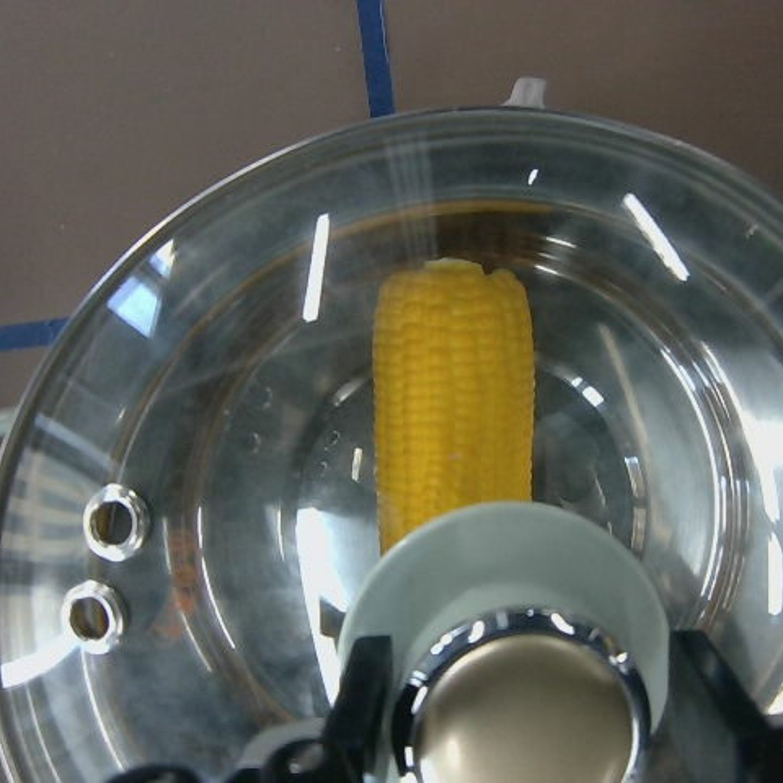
<question>Should you shift left or right to be lined up with the lid near (738, 416)?
A) right B) left</question>
<answer>A</answer>
<question>Hey, is the corn near (452, 325) within 77 mm of your fingertips right now?
A) Yes B) No</question>
<answer>B</answer>
<question>How far ahead of your fingertips is the lid near (738, 416), counting only the way the gripper faces?
A) 84 mm B) 49 mm</question>
<answer>A</answer>
<question>For the gripper to line up with the lid near (738, 416), what vertical move in the gripper's own frame is needed?
A) down by 43 mm B) up by 43 mm</question>
<answer>B</answer>
